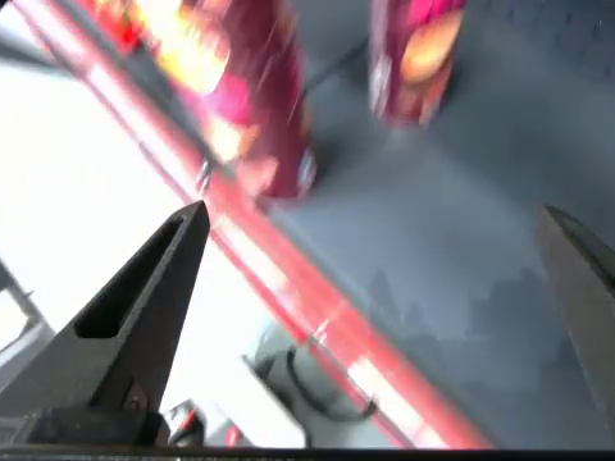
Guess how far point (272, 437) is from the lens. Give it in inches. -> ~36.8 in
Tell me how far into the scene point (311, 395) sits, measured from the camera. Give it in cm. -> ~113.1 cm
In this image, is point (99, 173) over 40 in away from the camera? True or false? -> True
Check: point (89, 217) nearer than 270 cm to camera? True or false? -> True
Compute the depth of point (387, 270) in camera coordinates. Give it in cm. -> ~30.4 cm
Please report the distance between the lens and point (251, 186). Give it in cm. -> ~29.8 cm
